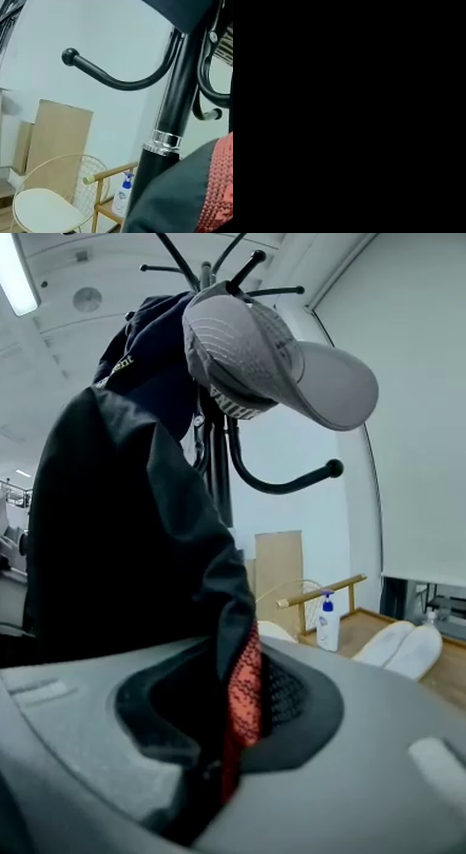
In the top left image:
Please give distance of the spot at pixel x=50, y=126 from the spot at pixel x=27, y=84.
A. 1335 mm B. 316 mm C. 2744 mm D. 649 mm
D.
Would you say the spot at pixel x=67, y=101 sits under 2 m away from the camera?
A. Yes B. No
A.
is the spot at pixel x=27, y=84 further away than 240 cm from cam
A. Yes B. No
B.
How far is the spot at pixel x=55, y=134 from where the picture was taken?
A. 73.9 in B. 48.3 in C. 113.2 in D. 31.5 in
B.
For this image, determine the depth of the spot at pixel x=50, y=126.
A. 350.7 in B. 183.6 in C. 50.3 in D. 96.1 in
C.
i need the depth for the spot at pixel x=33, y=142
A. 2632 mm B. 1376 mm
B.
